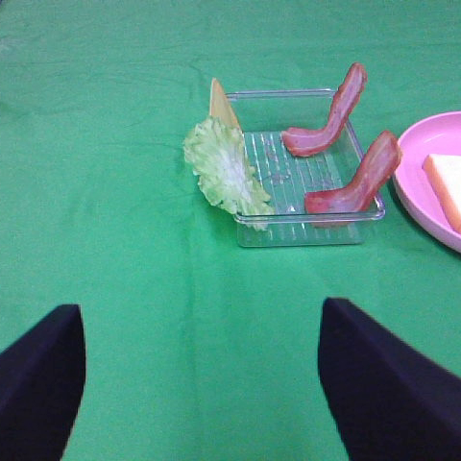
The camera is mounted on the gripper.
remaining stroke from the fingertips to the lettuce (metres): 0.305
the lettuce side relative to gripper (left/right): right
